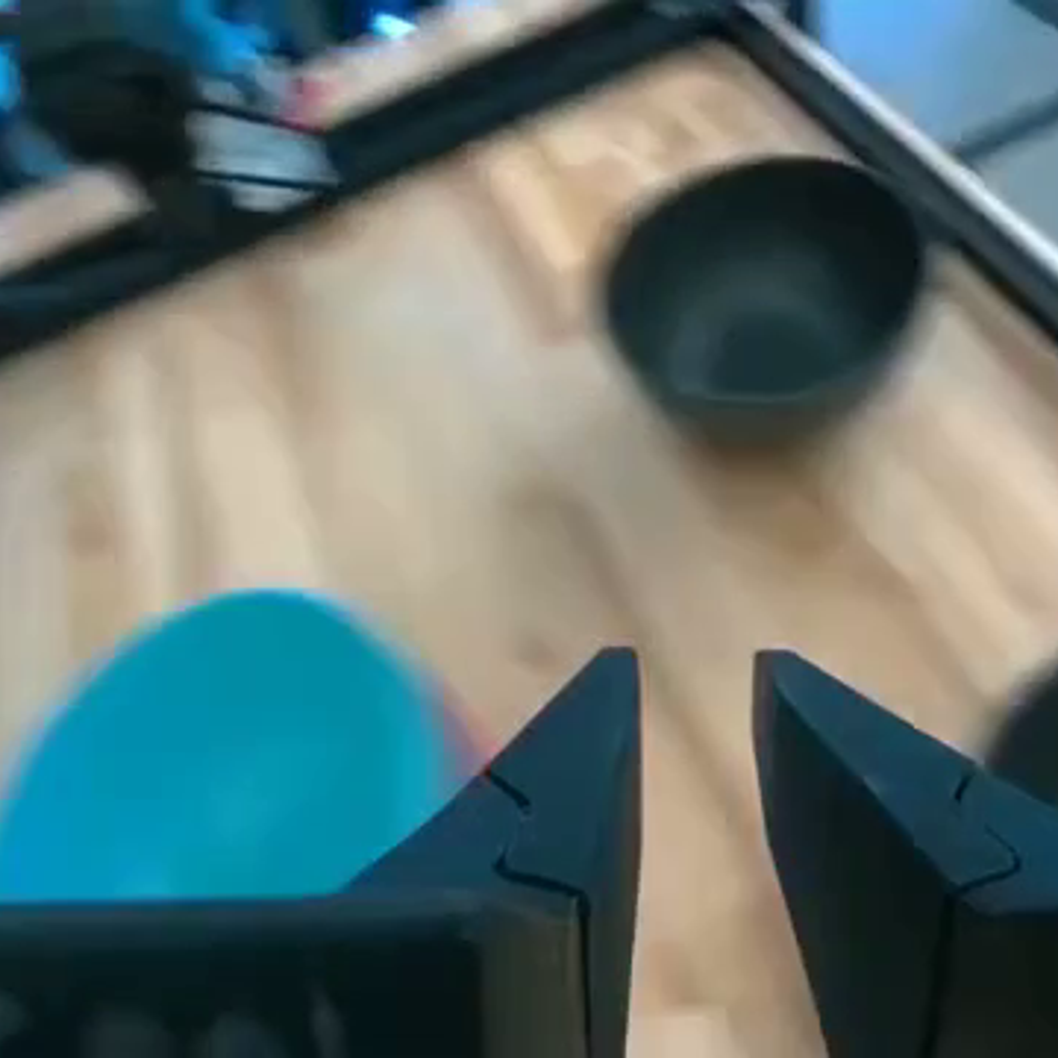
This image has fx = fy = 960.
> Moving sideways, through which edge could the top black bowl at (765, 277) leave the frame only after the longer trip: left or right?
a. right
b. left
b
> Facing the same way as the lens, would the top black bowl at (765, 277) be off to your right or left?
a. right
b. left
a
